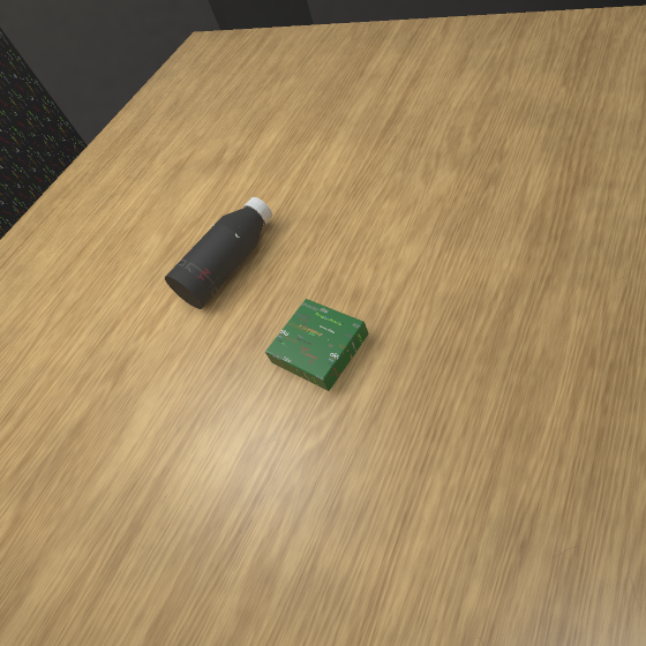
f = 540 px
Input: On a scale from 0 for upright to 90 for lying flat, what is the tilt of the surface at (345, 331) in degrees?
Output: about 90°
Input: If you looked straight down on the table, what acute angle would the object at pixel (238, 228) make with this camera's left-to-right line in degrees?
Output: about 54°
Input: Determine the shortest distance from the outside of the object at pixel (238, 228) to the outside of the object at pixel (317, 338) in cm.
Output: about 9.8 cm
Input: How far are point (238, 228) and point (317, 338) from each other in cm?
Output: about 15.9 cm
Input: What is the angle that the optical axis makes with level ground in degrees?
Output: about 51°
